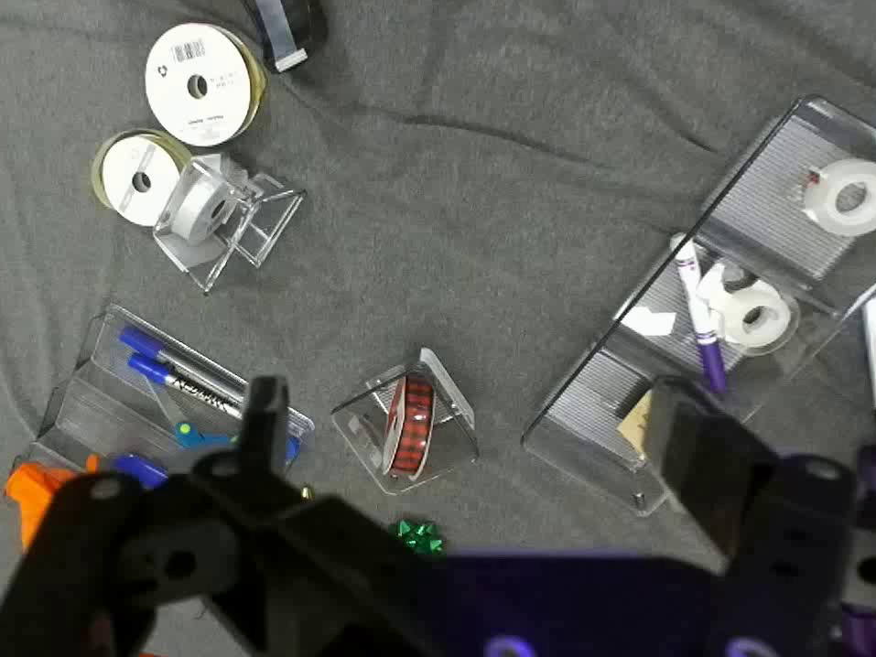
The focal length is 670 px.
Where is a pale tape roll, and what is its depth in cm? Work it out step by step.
Pixel: (850, 223)
Edge pixels: (843, 236), (860, 160)
Apparent size = √((860 - 843)² + (236 - 160)²) = 78 px
Actual size ≈ 5.5 cm
Distance from the camera = focal length × actual size / apparent size = 670 × 5.5 / 78 = 47.2 cm
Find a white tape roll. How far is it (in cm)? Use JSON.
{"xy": [138, 166], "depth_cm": 63.0}
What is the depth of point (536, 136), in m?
0.550
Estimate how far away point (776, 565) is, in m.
0.086
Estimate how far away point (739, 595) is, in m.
0.078
